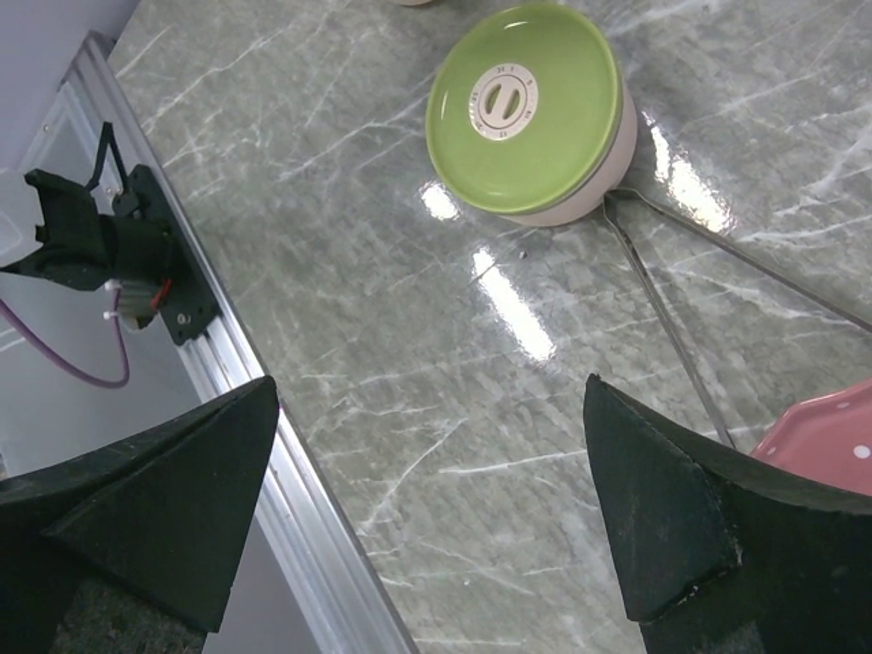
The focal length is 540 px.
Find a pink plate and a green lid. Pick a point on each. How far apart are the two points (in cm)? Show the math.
Pink plate: pixel (819, 442), depth: about 28.5 cm
Green lid: pixel (525, 98), depth: about 29.9 cm
Offset across the image: about 24.6 cm
Depth offset = 29.9 - 28.5 = 1.4 cm
Distance = sqrt(offset across the image^2 + depth offset^2) = sqrt(24.6^2 + 1.4^2) = 24.6 cm
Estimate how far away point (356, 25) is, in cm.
44.1
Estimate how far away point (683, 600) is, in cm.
8.5
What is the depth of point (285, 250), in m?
0.48
